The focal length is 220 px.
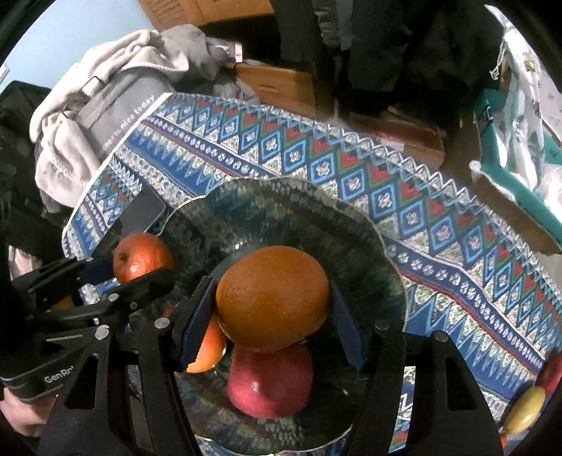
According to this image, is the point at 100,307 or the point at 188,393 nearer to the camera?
the point at 100,307

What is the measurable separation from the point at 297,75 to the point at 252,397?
70.8cm

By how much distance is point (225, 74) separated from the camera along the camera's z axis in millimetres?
622

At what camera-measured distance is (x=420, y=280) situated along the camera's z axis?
151mm

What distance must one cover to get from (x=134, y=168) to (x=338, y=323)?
37.2 centimetres

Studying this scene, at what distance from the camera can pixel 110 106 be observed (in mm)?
298

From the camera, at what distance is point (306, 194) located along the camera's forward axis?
0.720 feet

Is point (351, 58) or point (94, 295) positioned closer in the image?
point (94, 295)

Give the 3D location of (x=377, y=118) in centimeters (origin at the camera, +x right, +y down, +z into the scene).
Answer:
(30.5, -31.4, 51.8)

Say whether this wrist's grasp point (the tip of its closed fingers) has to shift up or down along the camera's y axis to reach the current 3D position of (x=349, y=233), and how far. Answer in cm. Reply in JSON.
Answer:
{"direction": "up", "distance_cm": 3.1}

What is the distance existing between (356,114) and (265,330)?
652 millimetres

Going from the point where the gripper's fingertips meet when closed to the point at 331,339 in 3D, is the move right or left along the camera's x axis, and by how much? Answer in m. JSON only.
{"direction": "right", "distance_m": 0.048}

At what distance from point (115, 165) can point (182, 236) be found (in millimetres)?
247

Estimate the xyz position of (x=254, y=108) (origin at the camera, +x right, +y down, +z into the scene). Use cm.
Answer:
(-2.4, -16.2, 26.4)

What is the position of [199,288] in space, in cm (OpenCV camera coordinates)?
(-3.5, 3.0, 9.8)

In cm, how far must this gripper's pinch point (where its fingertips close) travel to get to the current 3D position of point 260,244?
9.4

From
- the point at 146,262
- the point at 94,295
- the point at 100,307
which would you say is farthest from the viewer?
the point at 94,295

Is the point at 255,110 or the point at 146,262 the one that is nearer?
the point at 146,262

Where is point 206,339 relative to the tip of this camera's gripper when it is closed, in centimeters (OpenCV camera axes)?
(-5.3, 5.2, 2.0)

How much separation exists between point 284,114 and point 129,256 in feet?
0.76

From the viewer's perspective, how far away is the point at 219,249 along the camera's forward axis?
0.754ft

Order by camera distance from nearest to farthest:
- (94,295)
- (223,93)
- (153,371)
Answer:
(153,371), (94,295), (223,93)

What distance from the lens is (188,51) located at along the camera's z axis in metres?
0.43

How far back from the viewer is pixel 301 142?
0.23m

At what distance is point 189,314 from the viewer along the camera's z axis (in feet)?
0.26

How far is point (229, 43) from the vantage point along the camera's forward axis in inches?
22.51

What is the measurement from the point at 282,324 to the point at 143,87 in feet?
1.64
